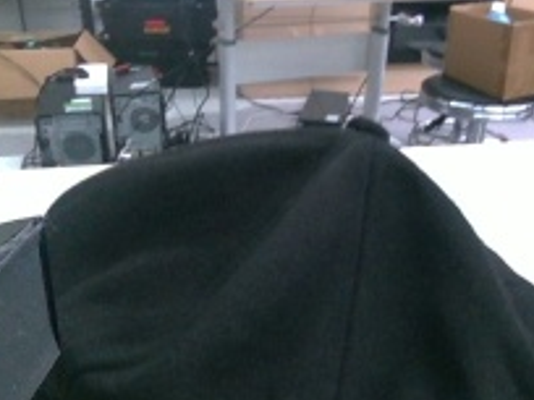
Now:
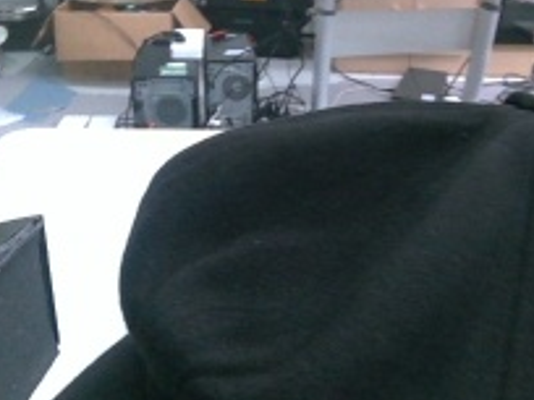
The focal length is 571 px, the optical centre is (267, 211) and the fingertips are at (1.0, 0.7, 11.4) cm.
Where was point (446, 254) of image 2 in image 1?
[290, 256]
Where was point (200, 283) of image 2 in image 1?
[87, 299]
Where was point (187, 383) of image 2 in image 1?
[76, 380]
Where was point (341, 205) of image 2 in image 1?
[214, 225]
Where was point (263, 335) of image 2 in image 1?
[143, 337]
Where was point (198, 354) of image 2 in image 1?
[85, 356]
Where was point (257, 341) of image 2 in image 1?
[138, 341]
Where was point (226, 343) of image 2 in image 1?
[109, 345]
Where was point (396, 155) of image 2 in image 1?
[260, 179]
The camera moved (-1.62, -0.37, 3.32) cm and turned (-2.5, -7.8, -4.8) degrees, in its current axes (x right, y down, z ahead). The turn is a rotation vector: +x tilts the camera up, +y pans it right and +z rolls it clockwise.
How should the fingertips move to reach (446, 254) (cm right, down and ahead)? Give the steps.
Match in image 1: (290, 256)
Lens distortion: small
With the camera's turn undone = (290, 256) rotated by (2.5, 7.8, 4.8) degrees = (366, 237)
Parallax in x = 366 - 446 = -80 px
Pixels from centre = 366 - 267 = 99 px
Depth = (focal length * move right - pixels from centre * move ahead) / parallax = (571 * (-1.62) - 99 * 3.32) / (-80) = (-925.02 - 328.68) / (-80) = -1253.7 / (-80) = 15.7 cm
Right of the camera = (x - centre x) * depth / focal length = (446 - 267) * 15.7 / 571 = 4.9 cm
Down from the camera = (y - centre y) * depth / focal length = (254 - 211) * 15.7 / 571 = 1.2 cm
From the fingertips = (right, down, depth) - fingertips = (4.9, 1.2, 15.7) - (1.0, 0.7, 11.4) = (3.9, 0.5, 4.3) cm
Between the fingers? no
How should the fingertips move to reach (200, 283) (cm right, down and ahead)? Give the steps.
Match in image 1: (87, 299)
Lens distortion: small
With the camera's turn undone = (87, 299) rotated by (2.5, 7.8, 4.8) degrees = (165, 260)
Parallax in x = 165 - 200 = -35 px
Pixels from centre = 165 - 267 = -102 px
Depth = (focal length * move right - pixels from centre * move ahead) / parallax = (571 * (-1.62) - (-102) * 3.32) / (-35) = (-925.02 - (-338.64)) / (-35) = -586.38 / (-35) = 16.8 cm
Right of the camera = (x - centre x) * depth / focal length = (200 - 267) * 16.8 / 571 = -2.0 cm
Down from the camera = (y - centre y) * depth / focal length = (283 - 211) * 16.8 / 571 = 2.1 cm
From the fingertips = (right, down, depth) - fingertips = (-2.0, 2.1, 16.8) - (1.0, 0.7, 11.4) = (-3.0, 1.4, 5.4) cm
Between the fingers? no
